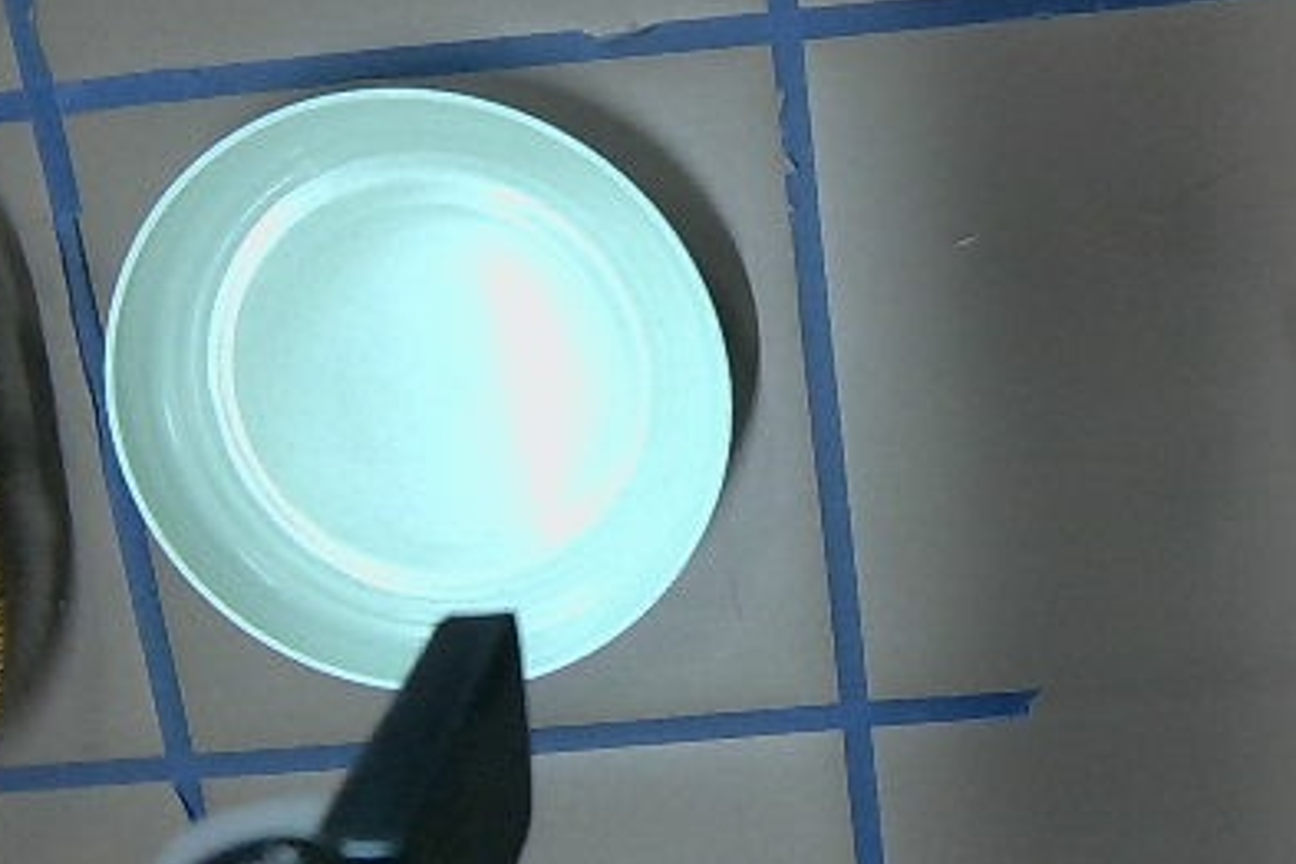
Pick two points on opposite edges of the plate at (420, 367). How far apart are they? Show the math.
True span ≈ 19.5 cm
Edges: (111, 406), (726, 363)
Apparent span = sqrt((726 - 111)^2 + (406 - 363)^2) = 617 px
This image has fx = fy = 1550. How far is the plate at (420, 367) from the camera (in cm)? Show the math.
Distance = focal length * true span / apparent span = 1550 * 19.5 / 617 = 49.0 cm
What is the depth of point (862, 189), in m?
0.490
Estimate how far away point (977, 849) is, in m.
0.542
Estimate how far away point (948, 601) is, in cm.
52.1
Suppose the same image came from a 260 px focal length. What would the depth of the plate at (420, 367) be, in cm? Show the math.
Distance = focal length * true span / apparent span = 260 * 19.5 / 617 = 8.2 cm
